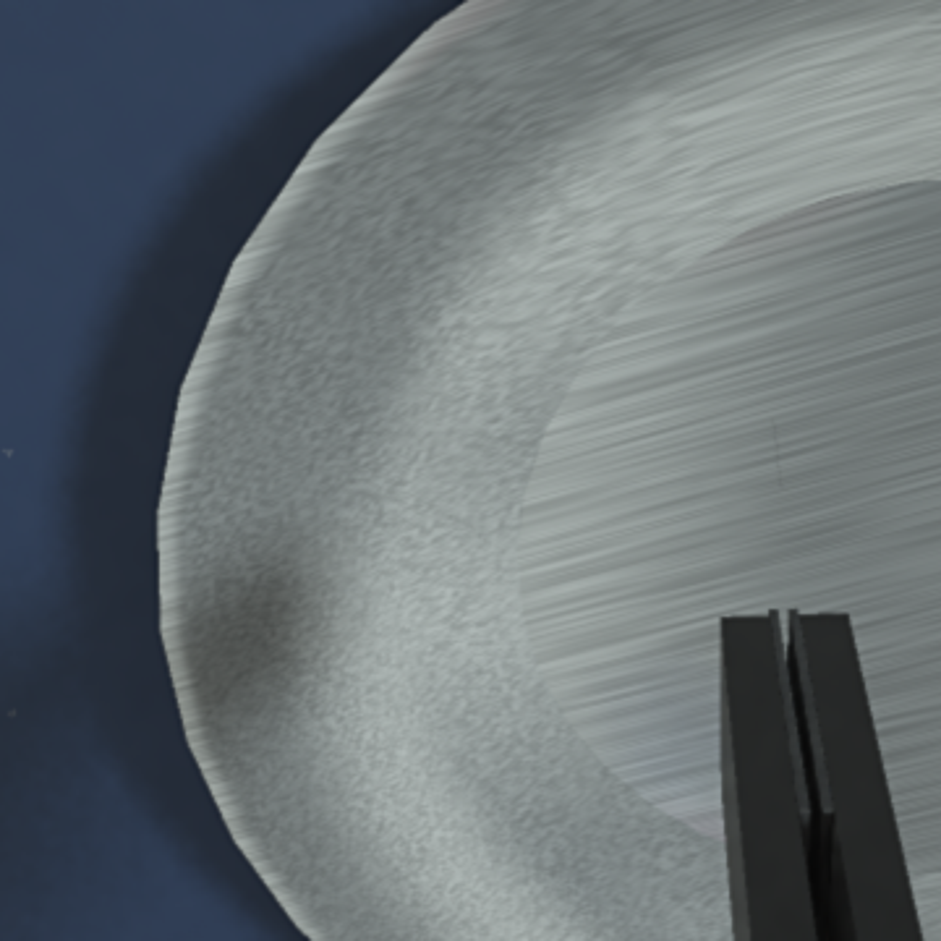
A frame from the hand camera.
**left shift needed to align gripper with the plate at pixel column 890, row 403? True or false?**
False

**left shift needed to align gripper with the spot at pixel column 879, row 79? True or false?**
False

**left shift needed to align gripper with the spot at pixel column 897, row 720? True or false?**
False

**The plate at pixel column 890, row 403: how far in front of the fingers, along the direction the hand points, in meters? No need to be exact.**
0.08 meters

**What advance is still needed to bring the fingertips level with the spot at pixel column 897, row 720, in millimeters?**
76 millimeters

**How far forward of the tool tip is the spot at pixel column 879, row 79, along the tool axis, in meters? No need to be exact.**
0.07 meters

